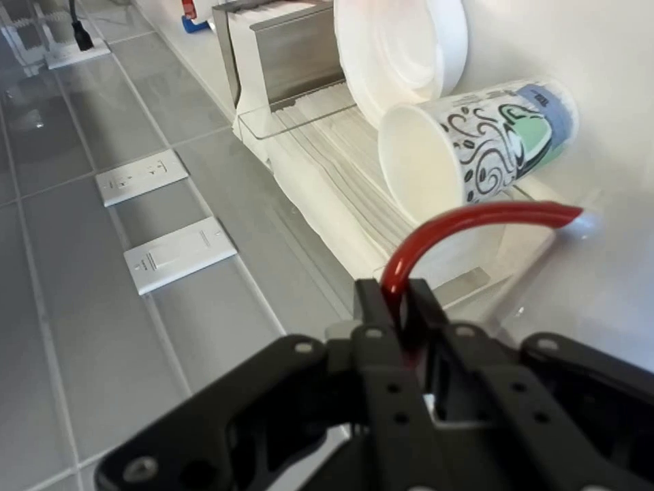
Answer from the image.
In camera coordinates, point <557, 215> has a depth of 18.6 centimeters.
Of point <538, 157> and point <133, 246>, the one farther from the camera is point <133, 246>.
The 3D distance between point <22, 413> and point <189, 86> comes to 54.8 centimeters.
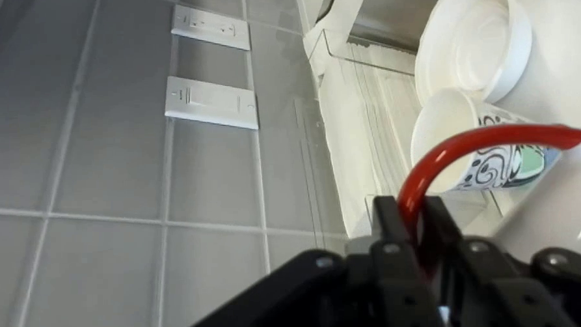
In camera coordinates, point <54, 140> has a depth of 50.2 centimeters.
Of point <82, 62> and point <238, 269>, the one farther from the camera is point <82, 62>.
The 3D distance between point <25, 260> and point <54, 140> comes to 13.5 centimeters.
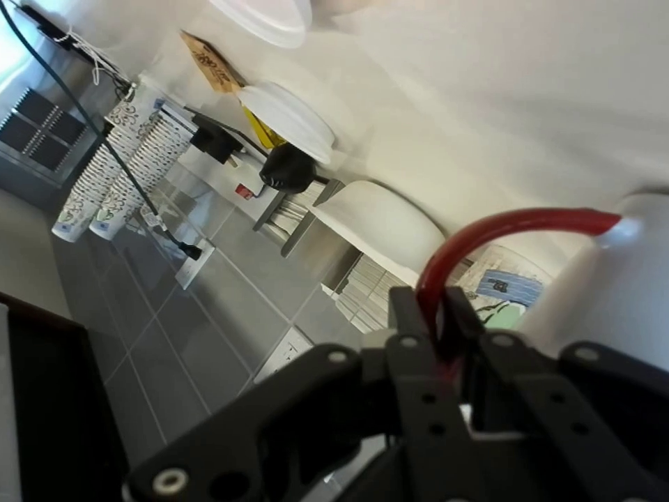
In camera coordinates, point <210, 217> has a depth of 114.9 centimeters.
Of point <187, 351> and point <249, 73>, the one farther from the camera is point <187, 351>.
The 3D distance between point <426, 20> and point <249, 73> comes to 27.0 centimeters.
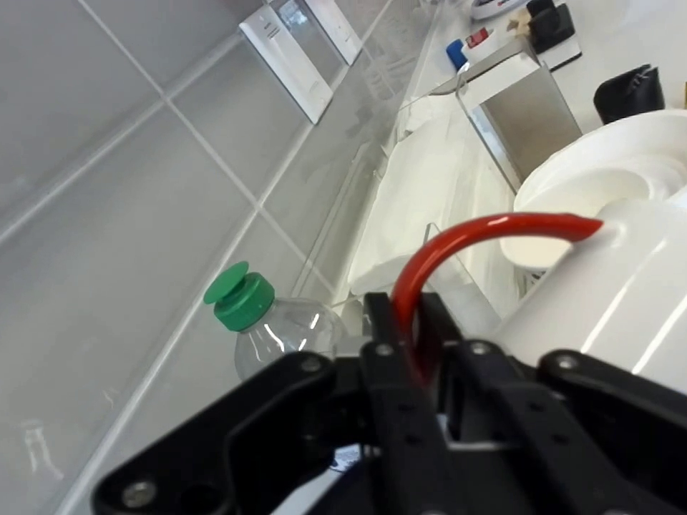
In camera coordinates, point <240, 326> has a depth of 25.3 centimeters.
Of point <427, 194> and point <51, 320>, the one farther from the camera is point <427, 194>.
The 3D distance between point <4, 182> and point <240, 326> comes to 14.4 centimeters.
